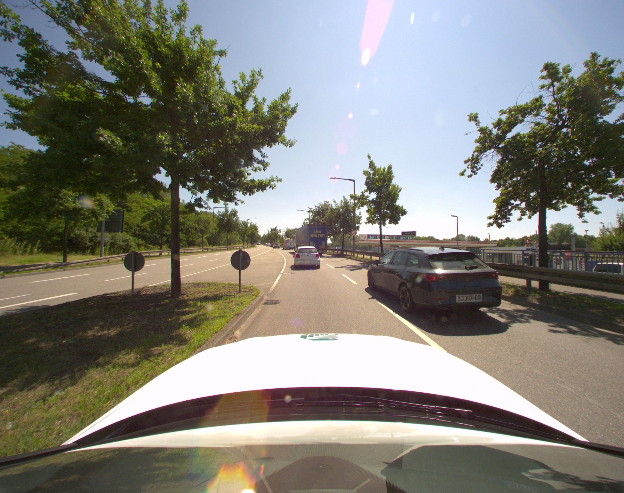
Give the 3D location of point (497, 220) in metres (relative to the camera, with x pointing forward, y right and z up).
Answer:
(8.42, 6.53, 0.89)

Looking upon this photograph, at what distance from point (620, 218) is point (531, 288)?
26634 mm

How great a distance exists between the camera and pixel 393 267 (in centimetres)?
608

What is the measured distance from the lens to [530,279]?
21.3ft

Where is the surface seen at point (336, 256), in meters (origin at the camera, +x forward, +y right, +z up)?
(27.07, 2.36, -1.35)

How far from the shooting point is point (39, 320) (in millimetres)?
4578

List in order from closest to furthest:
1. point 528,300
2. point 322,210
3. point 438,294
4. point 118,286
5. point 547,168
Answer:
point 438,294 → point 528,300 → point 547,168 → point 118,286 → point 322,210

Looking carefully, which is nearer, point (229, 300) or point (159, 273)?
point (229, 300)

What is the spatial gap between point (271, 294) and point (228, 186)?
352 centimetres

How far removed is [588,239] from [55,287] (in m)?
39.2

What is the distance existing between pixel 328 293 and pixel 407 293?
290cm

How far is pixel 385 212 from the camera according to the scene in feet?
56.9

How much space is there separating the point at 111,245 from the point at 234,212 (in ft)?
85.8

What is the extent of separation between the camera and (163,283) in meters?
9.86

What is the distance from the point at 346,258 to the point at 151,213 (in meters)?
24.8

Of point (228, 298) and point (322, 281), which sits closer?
point (228, 298)

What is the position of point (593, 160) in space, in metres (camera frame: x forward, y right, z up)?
(5.50, 6.54, 1.97)

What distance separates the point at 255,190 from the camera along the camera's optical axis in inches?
317

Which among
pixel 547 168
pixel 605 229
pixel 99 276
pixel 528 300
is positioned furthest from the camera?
pixel 605 229

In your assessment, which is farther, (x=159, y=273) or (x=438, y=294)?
(x=159, y=273)

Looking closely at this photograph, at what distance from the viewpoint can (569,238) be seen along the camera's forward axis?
18.6 meters

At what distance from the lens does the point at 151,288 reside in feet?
25.0

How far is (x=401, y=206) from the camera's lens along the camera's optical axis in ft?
58.4
